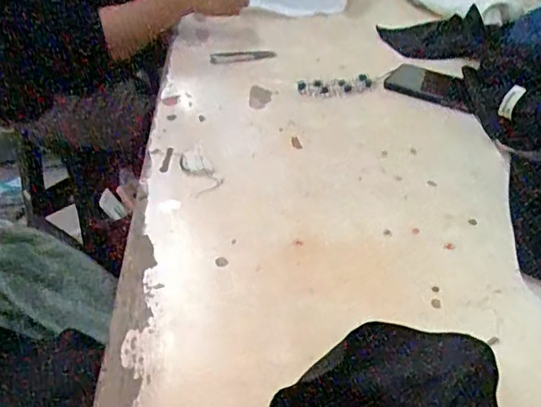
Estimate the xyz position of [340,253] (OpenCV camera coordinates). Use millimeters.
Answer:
(66, 47, 510)

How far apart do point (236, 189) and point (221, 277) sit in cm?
13.4

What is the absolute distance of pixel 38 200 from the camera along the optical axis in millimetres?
1482

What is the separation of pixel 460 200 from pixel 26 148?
4.740 ft

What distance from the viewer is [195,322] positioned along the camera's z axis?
44.2cm

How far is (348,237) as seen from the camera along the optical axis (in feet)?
1.732

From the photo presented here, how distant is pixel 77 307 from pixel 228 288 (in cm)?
77.7

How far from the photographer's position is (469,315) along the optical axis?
0.457 meters

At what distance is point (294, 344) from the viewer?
423 millimetres

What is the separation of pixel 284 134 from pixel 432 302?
29.2 centimetres

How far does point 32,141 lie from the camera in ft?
5.258

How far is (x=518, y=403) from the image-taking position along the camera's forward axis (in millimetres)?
392

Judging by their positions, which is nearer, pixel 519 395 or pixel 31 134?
pixel 519 395

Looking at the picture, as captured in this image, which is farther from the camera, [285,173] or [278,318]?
[285,173]

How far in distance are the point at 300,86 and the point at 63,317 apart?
28.89 inches

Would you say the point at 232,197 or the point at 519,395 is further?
the point at 232,197

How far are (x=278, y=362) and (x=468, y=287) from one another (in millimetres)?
187

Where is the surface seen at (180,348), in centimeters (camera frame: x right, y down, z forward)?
(-7.0, 11.3, 42.2)

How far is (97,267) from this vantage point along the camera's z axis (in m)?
1.190

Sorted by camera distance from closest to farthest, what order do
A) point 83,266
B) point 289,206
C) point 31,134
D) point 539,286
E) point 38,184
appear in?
point 539,286 < point 289,206 < point 83,266 < point 31,134 < point 38,184

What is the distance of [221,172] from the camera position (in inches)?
24.08

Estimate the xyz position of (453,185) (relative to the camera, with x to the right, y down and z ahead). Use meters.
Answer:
(0.200, -0.019, 0.595)

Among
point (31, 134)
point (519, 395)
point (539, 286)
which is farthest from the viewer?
point (31, 134)
